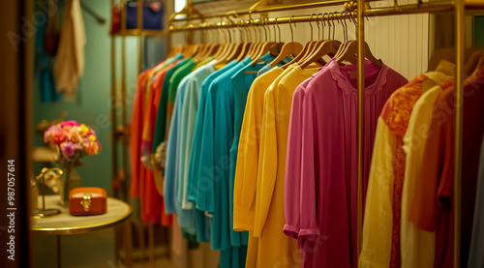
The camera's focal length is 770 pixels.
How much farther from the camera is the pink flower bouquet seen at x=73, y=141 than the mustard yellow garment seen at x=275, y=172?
~0.61m
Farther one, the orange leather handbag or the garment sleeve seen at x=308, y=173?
the orange leather handbag
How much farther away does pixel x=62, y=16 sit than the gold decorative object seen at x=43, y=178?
~1.22m
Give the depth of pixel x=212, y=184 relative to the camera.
~3.33m
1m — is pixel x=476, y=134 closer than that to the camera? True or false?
false
